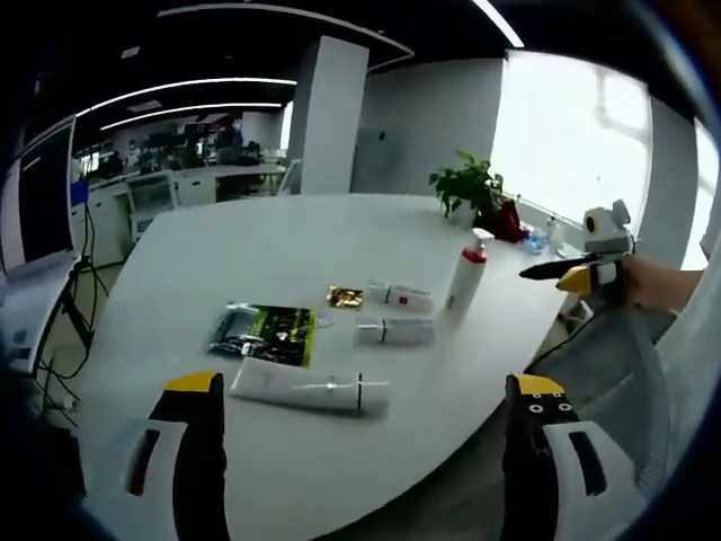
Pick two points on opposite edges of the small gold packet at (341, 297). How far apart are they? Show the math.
True span ≈ 6.7 cm
Edges: (327, 295), (362, 301)
Apparent span = √((362 - 327)² + (301 - 295)²) = 36 px
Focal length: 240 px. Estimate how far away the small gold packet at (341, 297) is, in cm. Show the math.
Depth = focal length · true span / apparent span = 240 · 6.7 / 36 = 44.7 cm
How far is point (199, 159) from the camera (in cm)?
318.0
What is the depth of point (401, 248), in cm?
68.8
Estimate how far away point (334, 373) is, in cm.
28.7
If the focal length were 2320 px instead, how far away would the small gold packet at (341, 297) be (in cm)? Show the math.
Depth = focal length · true span / apparent span = 2320 · 6.7 / 36 = 431.8 cm
